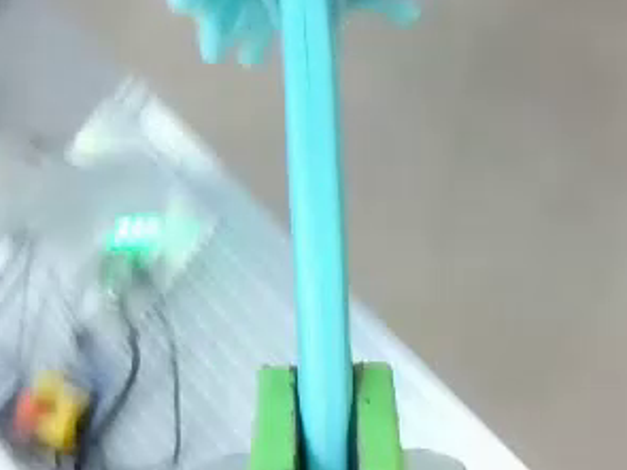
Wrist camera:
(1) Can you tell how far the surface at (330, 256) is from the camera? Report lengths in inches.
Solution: 5.4
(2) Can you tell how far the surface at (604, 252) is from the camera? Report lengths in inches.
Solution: 23.8
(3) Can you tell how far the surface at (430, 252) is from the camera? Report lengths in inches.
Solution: 26.8
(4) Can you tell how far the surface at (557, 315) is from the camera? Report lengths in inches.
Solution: 24.6
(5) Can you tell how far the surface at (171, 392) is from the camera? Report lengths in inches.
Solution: 35.9
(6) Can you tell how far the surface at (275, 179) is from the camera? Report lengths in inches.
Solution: 29.6
